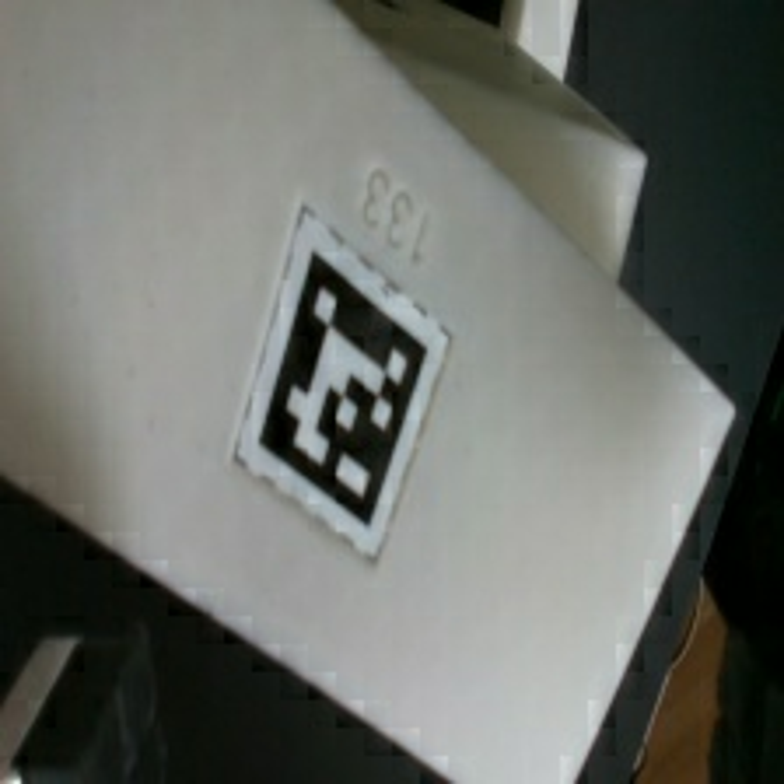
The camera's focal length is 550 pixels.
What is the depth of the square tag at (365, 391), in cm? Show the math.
Physical size ≈ 2.6 cm
Opposite edges: (265, 359), (425, 410)
Size in the image = √((425 − 265)² + (410 − 359)²) = 168 px
Distance from the camera = focal length × physical size / size in the image = 550 × 2.6 / 168 = 8.5 cm
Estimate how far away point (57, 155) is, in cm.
7.7
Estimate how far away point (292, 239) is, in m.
0.08
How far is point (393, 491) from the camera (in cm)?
9.2
